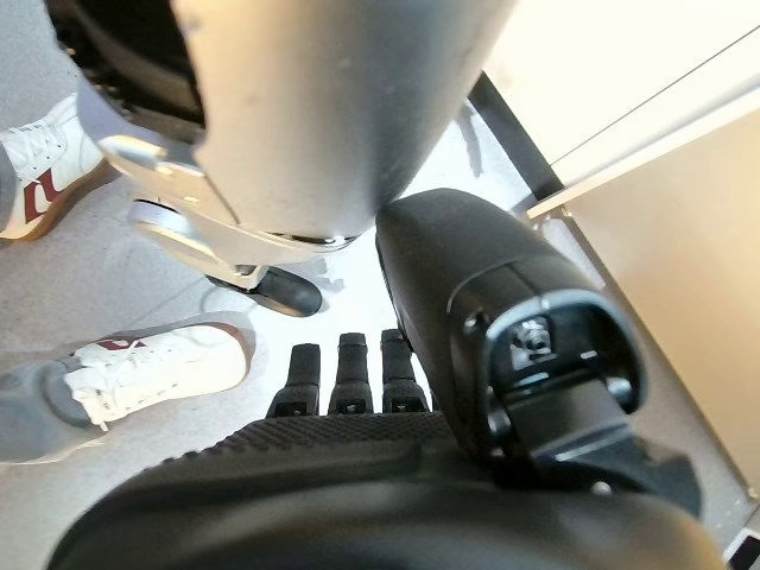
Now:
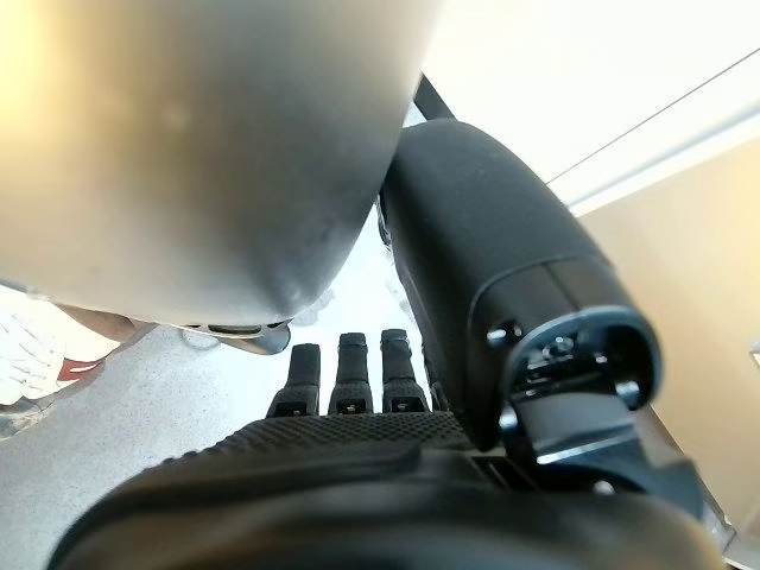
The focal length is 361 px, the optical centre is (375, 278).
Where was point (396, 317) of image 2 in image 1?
hidden
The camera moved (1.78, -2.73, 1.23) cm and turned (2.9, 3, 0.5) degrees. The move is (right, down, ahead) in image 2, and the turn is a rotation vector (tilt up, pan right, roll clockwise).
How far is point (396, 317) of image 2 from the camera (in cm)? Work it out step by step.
Match in image 1: hidden, so can't triangulate
Depth ≈ 88.0 cm
